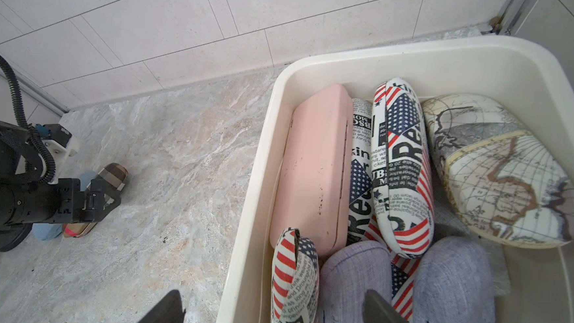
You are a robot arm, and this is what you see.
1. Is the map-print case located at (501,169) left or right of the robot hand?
right
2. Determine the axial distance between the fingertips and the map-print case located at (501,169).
~7.5 centimeters
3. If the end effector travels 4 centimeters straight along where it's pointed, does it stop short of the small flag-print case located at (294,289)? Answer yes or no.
no
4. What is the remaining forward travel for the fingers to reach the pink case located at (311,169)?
~11.9 centimeters
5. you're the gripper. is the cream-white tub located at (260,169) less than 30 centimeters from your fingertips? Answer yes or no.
yes
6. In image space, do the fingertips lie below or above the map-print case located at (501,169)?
below
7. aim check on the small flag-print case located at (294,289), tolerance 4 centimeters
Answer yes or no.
yes
